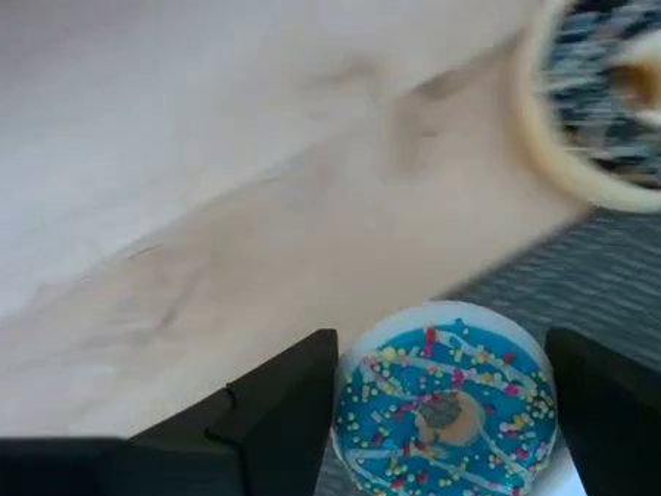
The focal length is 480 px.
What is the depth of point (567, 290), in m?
0.181
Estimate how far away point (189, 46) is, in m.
0.161
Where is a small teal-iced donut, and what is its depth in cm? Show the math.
Position in the image: (446, 395)
Edges: (334, 407), (553, 417)
Size in pixels = sqrt((553 - 334)^2 + (417 - 407)^2) = 219 px
Real size: about 4.2 cm
Depth = focal length * real size / size in pixels = 480 * 4.2 / 219 = 9.2 cm
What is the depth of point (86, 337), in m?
0.165
